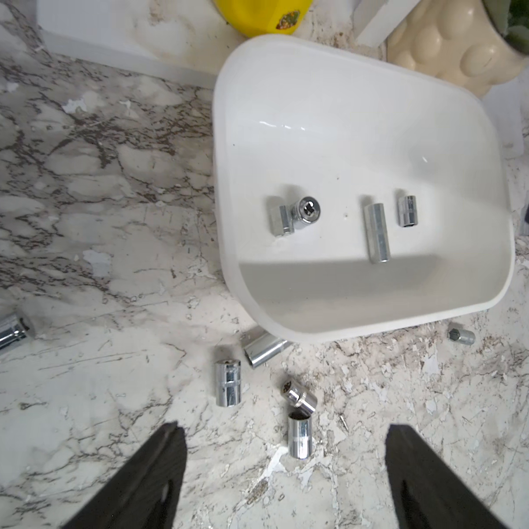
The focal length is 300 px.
Operator: How far is it from the fingertips to the cream plant pot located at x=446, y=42 (cm)? Answer in JSON.
Robot: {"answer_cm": 27.5}
